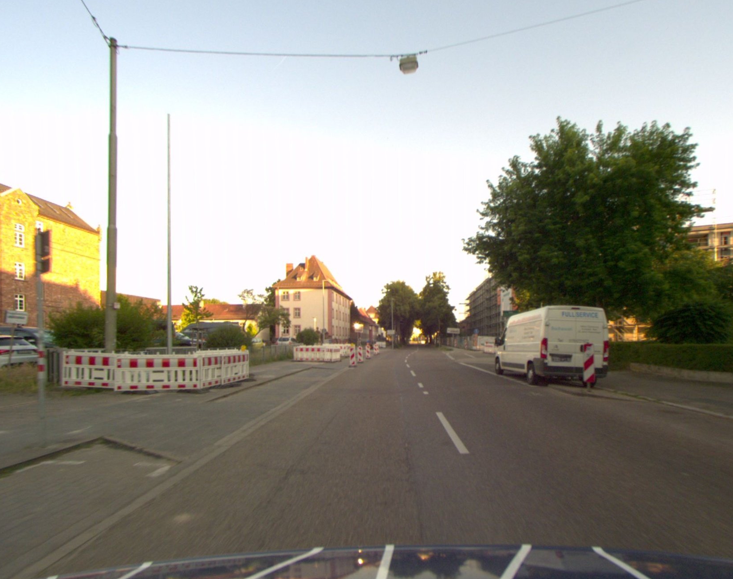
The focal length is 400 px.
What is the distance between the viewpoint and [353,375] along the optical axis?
19.0 m

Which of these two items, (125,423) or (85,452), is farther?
(125,423)

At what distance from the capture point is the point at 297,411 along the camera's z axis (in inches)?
373

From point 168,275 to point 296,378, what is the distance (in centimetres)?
635

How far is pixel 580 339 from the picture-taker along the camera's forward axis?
37.6ft

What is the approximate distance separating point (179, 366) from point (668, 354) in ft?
56.6

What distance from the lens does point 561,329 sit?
11628mm

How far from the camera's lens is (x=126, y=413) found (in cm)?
912

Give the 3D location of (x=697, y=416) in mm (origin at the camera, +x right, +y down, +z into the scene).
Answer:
(7134, 2702, 7951)

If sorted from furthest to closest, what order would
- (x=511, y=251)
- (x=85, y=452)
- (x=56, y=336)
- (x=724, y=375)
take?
(x=511, y=251)
(x=56, y=336)
(x=724, y=375)
(x=85, y=452)

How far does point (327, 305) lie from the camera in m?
78.1

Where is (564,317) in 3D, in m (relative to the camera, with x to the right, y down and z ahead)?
(5.97, 0.85, 11.71)

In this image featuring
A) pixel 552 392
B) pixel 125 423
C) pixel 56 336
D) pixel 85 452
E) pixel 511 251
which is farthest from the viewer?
pixel 511 251

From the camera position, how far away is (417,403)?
33.4ft

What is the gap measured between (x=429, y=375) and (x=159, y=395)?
35.2 feet

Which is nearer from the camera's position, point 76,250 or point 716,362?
point 716,362

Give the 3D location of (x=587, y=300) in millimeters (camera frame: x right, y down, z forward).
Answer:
(11151, 552, 19654)

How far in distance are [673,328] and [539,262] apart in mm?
9116

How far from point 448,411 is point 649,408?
4739 millimetres

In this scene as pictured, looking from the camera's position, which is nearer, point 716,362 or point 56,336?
point 716,362

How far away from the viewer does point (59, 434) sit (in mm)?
7175

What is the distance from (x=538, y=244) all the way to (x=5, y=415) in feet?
59.1

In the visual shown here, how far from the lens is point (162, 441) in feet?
22.0
